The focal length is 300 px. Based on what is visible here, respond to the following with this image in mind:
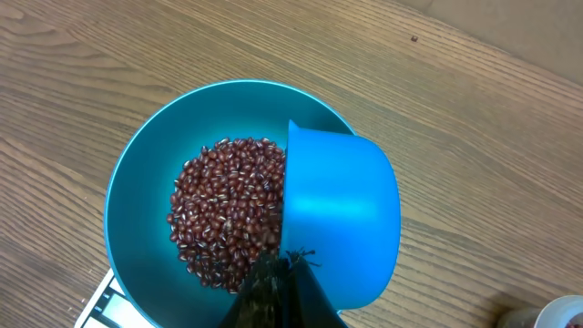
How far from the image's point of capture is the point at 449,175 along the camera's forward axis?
0.310 meters

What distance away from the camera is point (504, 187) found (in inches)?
12.28

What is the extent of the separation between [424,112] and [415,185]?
0.088 meters

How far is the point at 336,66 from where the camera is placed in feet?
1.111

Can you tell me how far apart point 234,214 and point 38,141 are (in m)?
0.214

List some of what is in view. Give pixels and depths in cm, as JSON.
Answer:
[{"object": "blue bowl", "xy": [127, 182], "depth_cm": 18.5}, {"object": "small blue scoop", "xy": [342, 219], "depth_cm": 10.5}]

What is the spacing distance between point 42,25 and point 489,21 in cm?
51.2

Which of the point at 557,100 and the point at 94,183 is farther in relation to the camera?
the point at 557,100

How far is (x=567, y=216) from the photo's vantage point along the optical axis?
1.012ft

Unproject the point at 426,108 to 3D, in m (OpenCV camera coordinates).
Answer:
(0.156, -0.061, 0.333)

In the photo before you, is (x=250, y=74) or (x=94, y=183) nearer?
(x=94, y=183)

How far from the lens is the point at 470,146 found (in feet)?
1.061

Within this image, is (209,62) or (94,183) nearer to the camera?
(94,183)

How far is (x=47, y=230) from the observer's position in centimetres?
25.4

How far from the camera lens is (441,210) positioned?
0.297 meters

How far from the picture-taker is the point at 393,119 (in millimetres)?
324

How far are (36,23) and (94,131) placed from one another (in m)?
0.150

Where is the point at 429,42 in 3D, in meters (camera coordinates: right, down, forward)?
(0.175, -0.149, 0.364)
